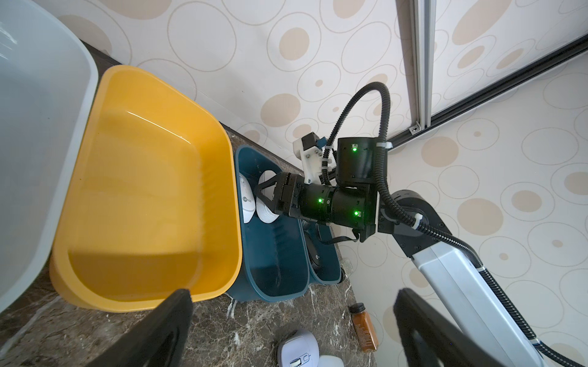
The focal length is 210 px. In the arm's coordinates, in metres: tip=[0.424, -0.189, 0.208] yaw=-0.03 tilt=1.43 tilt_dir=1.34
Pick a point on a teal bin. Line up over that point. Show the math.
Teal bin: at (277, 285)
Spot straight below the gripper: (99, 359)
Error right in the picture ≈ 0.212 m
Error up in the picture ≈ 0.132 m
Picture right, in the arm's axes = (cos(yaw), sin(yaw)) = (cos(-0.03), sin(-0.03)) = (1.000, -0.030)
Picture up, in the arm's axes = (-sin(yaw), cos(yaw)) = (0.030, 1.000)
Move = error right * picture right + error up * picture up = 0.212 * (1.000, -0.030) + 0.132 * (0.030, 1.000) = (0.216, 0.126) m
Target = tip + move = (0.424, -0.189) + (0.216, 0.126) = (0.640, -0.063) m
Length of the move = sqrt(0.216^2 + 0.126^2) = 0.250 m
Lined up before moving (within 0.02 m)? 0.250 >= 0.02, so no
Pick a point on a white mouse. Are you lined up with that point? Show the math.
White mouse: at (265, 217)
Spot straight below the gripper: (99, 359)
Error right in the picture ≈ 0.137 m
Error up in the picture ≈ 0.221 m
Picture right, in the arm's axes = (cos(yaw), sin(yaw)) = (cos(-0.03), sin(-0.03)) = (1.000, -0.030)
Picture up, in the arm's axes = (-sin(yaw), cos(yaw)) = (0.030, 1.000)
Move = error right * picture right + error up * picture up = 0.137 * (1.000, -0.030) + 0.221 * (0.030, 1.000) = (0.144, 0.217) m
Target = tip + move = (0.424, -0.189) + (0.144, 0.217) = (0.568, 0.028) m
Length of the move = sqrt(0.144^2 + 0.217^2) = 0.260 m
Lined up (within 0.02 m)? 0.260 >= 0.02, so no
